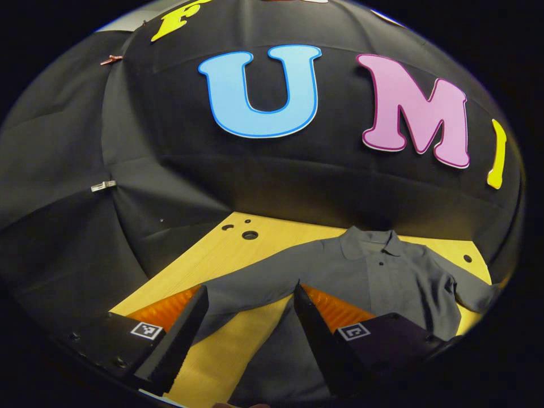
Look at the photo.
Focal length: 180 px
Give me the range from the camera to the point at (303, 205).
approx. 22.6in
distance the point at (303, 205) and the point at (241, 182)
approx. 8.7in
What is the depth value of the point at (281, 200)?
approx. 23.2in
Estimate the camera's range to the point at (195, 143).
approx. 20.9in
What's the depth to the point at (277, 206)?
approx. 24.4in
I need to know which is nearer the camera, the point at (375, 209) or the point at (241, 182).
the point at (375, 209)
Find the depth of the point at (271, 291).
approx. 13.7in
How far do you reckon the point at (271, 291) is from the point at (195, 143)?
approx. 21.2in
